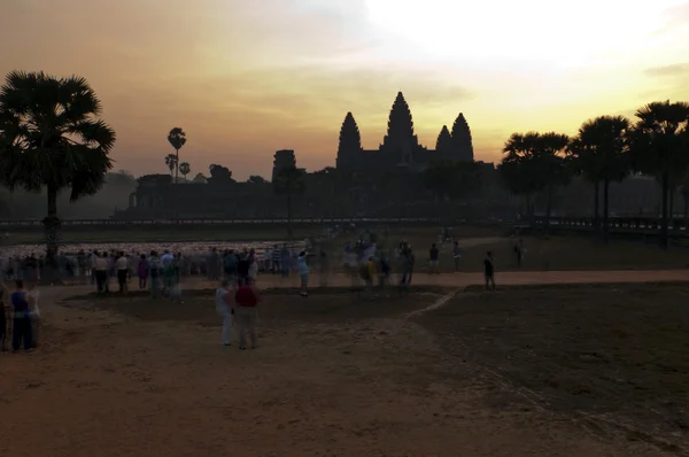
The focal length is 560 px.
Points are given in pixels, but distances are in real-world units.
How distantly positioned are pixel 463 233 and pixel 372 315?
1777 inches

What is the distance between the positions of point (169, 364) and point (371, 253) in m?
13.4

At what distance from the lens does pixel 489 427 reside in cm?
700

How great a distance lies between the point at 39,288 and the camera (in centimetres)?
1988

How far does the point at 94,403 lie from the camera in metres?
8.16

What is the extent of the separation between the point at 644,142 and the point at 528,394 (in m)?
29.7

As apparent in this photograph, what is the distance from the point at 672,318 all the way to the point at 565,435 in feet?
27.9

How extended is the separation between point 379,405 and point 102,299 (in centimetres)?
1277

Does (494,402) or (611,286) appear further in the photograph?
(611,286)

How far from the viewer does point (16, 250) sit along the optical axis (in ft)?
161

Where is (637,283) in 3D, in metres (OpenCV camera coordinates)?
(10.08, 1.87, 19.12)

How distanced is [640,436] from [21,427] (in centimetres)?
773

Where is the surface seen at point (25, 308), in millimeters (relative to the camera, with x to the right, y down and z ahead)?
(-6380, 1598, 11148)

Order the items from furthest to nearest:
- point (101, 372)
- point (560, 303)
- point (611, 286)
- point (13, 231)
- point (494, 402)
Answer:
point (13, 231) → point (611, 286) → point (560, 303) → point (101, 372) → point (494, 402)

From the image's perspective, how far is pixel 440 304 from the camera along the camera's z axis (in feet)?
52.6

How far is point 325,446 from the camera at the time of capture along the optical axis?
6543mm

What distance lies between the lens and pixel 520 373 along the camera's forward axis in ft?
30.3

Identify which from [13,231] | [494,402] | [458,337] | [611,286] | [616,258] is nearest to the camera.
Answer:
[494,402]

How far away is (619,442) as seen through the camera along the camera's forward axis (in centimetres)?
645

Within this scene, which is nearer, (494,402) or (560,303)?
(494,402)

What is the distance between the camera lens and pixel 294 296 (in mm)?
17594

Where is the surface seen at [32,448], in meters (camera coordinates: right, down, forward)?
(-3.68, 2.60, 6.57)

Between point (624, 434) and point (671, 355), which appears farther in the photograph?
point (671, 355)
